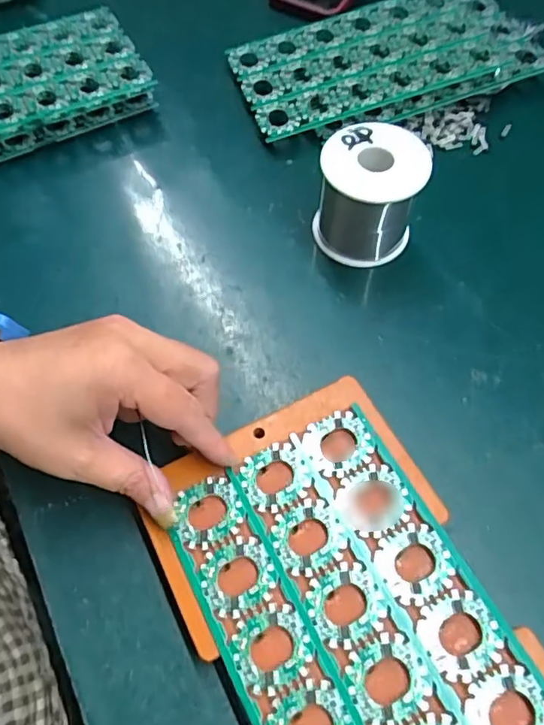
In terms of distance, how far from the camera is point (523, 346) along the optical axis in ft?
1.173

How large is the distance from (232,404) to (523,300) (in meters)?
0.202

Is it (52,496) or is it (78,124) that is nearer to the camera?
(52,496)

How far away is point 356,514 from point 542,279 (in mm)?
210

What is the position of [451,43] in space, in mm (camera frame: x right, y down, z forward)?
(149, -266, 462)

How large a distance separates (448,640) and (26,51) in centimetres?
50.1

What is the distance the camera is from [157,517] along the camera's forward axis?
0.271 metres

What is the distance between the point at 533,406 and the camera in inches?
13.33

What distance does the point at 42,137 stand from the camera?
0.424 metres

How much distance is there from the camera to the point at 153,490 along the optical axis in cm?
27.2

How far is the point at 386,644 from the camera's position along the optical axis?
25.9 centimetres

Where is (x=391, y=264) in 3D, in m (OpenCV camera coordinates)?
(0.081, -0.068, 0.386)

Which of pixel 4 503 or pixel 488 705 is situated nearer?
pixel 488 705

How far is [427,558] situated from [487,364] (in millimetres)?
133

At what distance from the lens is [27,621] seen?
32.9 cm

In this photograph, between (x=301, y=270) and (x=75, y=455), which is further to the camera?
(x=301, y=270)

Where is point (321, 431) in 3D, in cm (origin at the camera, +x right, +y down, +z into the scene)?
(2.7, 3.7, 30.8)

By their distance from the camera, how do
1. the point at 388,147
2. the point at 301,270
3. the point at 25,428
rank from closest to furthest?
the point at 25,428
the point at 388,147
the point at 301,270

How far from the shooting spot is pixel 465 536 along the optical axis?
303 mm

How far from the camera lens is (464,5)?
1.623 ft

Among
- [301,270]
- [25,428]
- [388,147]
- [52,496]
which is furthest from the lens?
[301,270]

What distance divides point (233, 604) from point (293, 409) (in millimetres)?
105

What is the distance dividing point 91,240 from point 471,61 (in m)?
0.337
